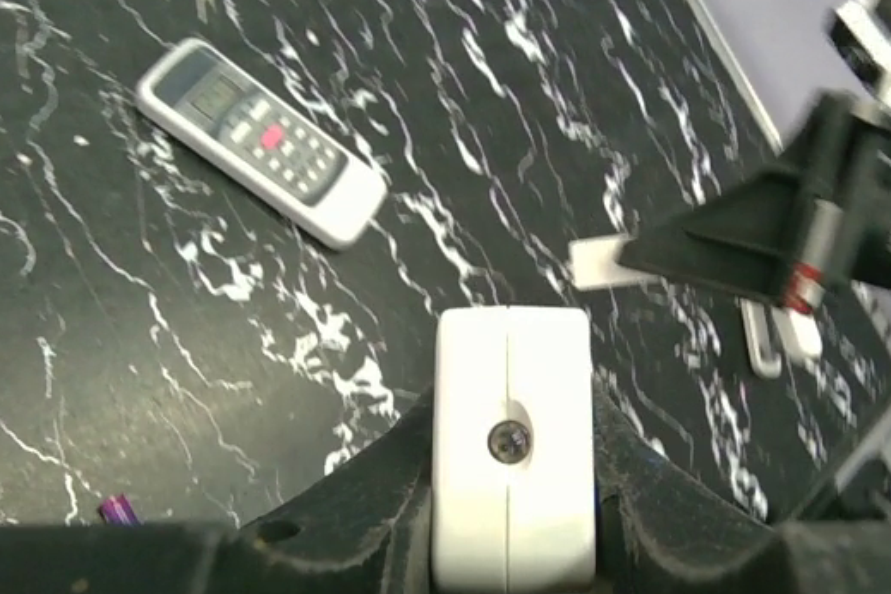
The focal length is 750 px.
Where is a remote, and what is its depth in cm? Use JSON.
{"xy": [200, 96], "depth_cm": 39.0}
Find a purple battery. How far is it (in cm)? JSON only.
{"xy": [114, 503], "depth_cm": 31.5}
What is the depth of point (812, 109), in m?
0.327
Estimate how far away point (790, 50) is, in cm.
75.2
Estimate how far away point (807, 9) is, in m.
0.724
